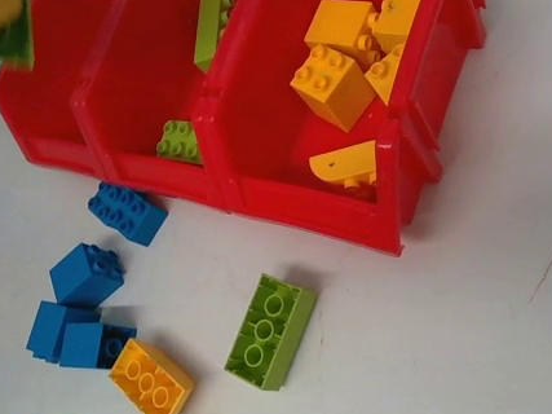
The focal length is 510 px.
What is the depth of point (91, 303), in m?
0.394
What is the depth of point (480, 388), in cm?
26.4
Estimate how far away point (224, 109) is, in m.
0.287
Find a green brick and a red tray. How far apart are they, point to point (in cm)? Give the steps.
Green brick: at (265, 348), depth ≈ 30.5 cm
Red tray: at (115, 74), depth ≈ 35.7 cm
Difference across the image ≈ 21.7 cm
Depth difference = 35.7 - 30.5 = 5.2 cm
Straight-line distance = sqrt(difference across the image^2 + depth difference^2) = sqrt(21.7^2 + 5.2^2) = 22.3 cm
